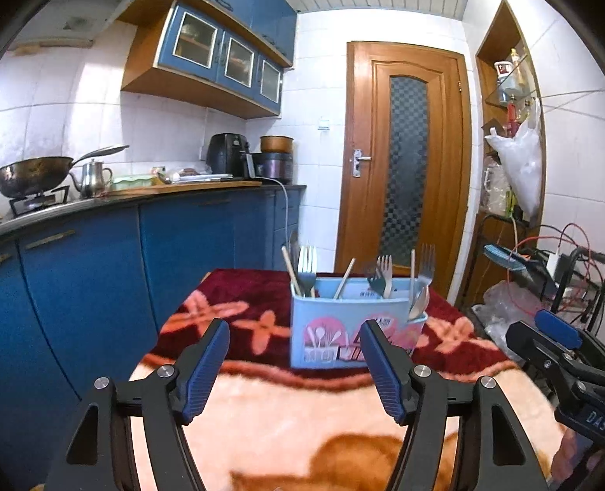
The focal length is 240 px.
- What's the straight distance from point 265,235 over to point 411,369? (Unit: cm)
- 126.0 cm
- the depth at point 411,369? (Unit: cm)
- Looks like 7.3 cm.
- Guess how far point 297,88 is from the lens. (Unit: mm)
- It's about 1514 mm away.
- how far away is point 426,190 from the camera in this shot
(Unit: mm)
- Around 1367 mm.
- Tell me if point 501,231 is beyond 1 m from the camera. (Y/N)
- N
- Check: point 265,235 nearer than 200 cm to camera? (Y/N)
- Y
